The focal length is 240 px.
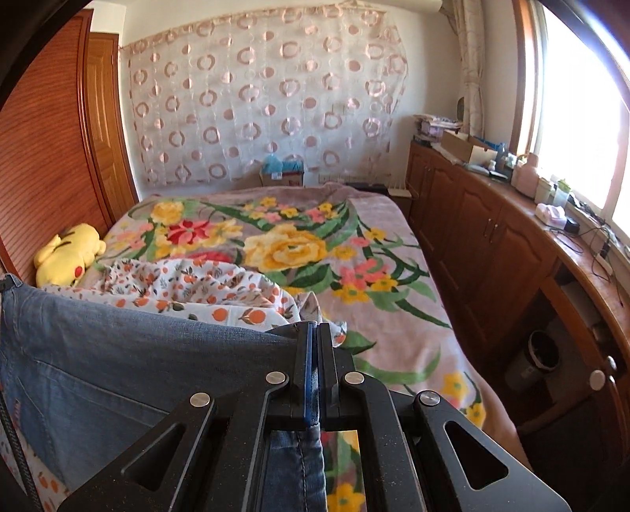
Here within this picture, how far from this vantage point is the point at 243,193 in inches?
48.28

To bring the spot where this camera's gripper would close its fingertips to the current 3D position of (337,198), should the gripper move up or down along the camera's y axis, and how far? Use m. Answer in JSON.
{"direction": "up", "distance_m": 0.382}

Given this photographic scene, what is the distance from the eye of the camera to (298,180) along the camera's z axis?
1671 millimetres

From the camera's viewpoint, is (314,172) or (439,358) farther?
(314,172)

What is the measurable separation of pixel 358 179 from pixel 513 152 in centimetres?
119.7

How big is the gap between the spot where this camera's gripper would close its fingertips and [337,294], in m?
0.566

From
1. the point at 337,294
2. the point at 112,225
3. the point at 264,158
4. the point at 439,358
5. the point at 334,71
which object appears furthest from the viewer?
the point at 264,158

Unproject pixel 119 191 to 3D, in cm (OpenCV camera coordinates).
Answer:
(-168.5, -67.1, 159.1)

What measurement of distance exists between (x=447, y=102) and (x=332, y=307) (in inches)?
75.93

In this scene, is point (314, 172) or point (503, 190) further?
point (314, 172)

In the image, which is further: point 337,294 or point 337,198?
point 337,198

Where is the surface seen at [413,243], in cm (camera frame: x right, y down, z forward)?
(38.0, -9.8, 91.4)

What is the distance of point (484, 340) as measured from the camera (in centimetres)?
100.5

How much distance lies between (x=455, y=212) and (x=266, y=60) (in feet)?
5.330

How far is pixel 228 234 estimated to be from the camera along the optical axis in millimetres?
941

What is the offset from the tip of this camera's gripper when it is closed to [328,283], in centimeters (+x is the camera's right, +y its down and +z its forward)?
(3.9, 0.4, 59.7)

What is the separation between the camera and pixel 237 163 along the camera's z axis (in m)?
1.771

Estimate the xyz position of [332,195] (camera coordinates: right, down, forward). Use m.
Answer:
(0.087, -0.365, 1.204)

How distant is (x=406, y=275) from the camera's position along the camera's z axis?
29.73 inches

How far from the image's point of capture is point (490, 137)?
1.196 meters

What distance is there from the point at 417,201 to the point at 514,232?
0.978 m

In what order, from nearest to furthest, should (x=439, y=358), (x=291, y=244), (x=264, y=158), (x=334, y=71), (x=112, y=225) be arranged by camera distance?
(x=439, y=358), (x=291, y=244), (x=112, y=225), (x=334, y=71), (x=264, y=158)

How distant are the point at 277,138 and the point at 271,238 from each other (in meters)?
1.162

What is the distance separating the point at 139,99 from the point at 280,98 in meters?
1.205

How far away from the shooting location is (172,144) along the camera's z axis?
1.604 m

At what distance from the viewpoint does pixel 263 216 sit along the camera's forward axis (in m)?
1.046

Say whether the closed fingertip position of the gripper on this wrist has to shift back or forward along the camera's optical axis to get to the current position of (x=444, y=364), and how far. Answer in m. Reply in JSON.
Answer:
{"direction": "forward", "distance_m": 0.353}
